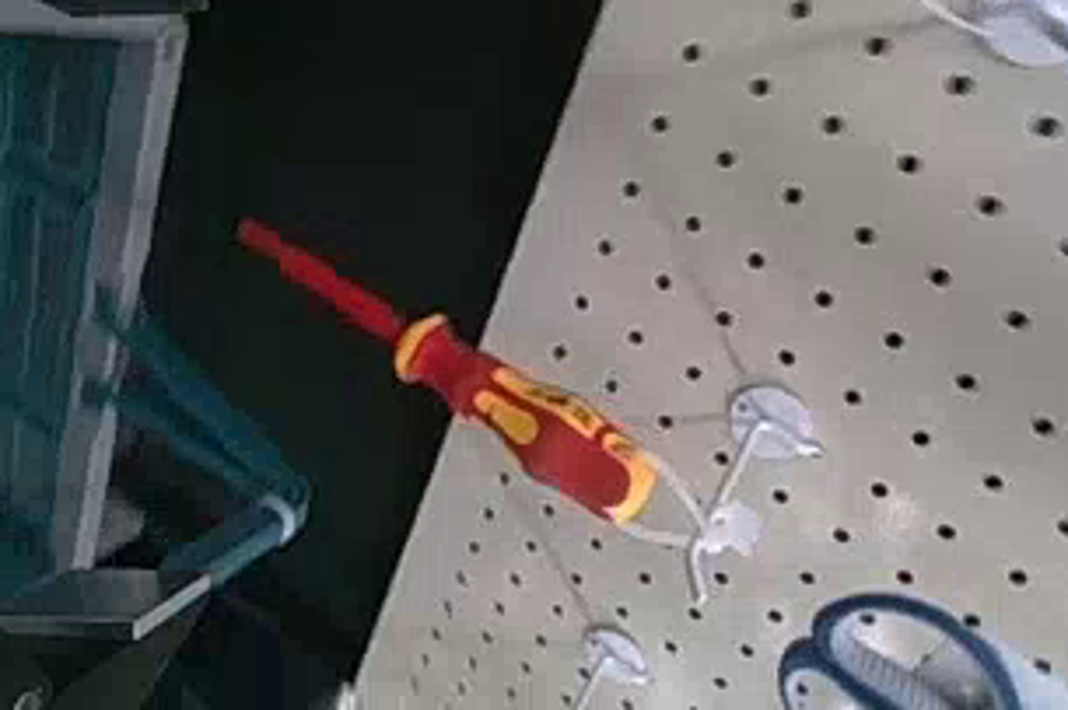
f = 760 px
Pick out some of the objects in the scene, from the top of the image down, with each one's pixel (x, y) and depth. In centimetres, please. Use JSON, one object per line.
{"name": "white hook", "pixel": [768, 421], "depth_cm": 30.6}
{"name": "red and yellow screwdriver", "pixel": [565, 442], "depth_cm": 24.6}
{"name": "white hook", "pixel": [614, 655], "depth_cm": 39.5}

